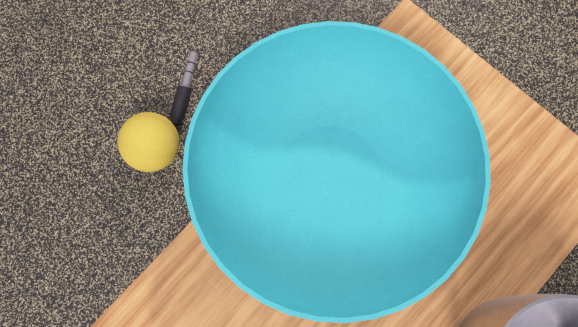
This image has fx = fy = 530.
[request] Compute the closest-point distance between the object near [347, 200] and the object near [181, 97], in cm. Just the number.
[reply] 4.0
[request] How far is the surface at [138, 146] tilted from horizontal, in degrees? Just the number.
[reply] 23
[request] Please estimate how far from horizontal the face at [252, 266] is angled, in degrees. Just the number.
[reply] 53
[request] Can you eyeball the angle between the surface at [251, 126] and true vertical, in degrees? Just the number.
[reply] 52
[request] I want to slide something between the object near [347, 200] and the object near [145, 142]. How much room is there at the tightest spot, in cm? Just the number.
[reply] 2.3
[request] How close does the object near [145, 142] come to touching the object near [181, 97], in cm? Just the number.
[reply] 0.4
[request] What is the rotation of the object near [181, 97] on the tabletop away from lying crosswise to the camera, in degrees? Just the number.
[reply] 78
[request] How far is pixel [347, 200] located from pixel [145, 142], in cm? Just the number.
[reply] 14.9
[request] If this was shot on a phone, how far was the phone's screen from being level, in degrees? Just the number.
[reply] 12
